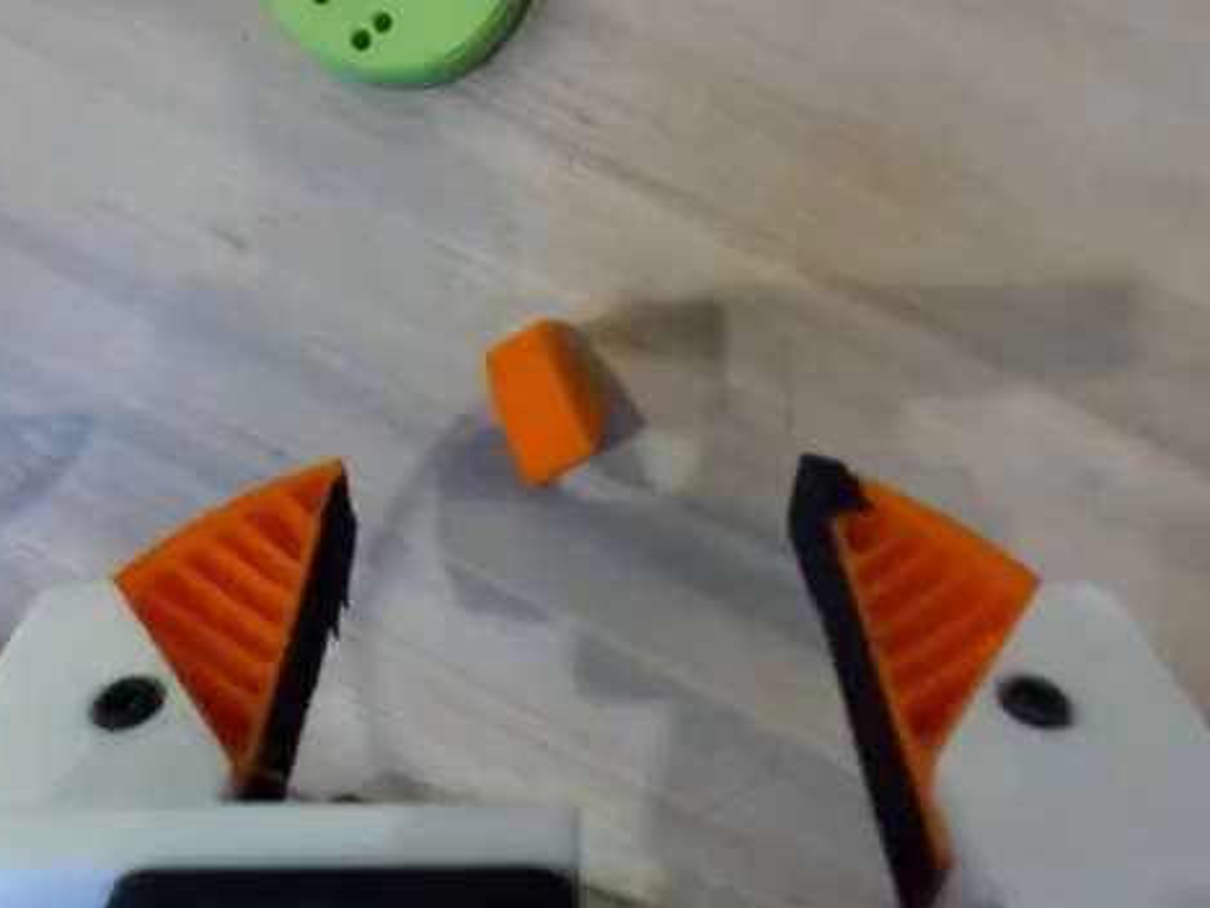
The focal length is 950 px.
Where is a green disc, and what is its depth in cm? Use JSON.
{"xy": [402, 42], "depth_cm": 29.7}
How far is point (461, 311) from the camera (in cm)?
32.7
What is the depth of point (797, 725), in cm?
33.8
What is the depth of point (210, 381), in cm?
33.9
